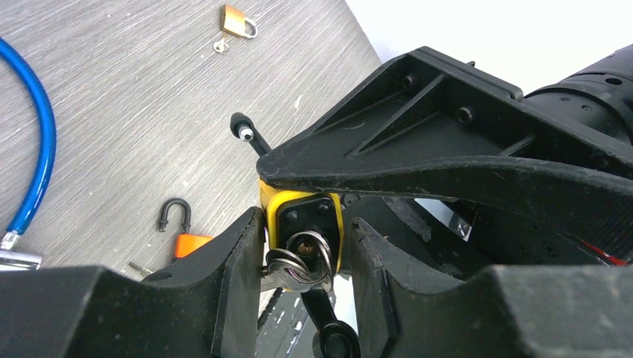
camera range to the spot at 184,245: 14.3 inches
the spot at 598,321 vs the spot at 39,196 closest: the spot at 598,321
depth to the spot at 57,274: 1.3 inches
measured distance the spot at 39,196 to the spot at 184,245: 5.5 inches
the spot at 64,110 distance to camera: 12.5 inches
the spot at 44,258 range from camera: 11.5 inches
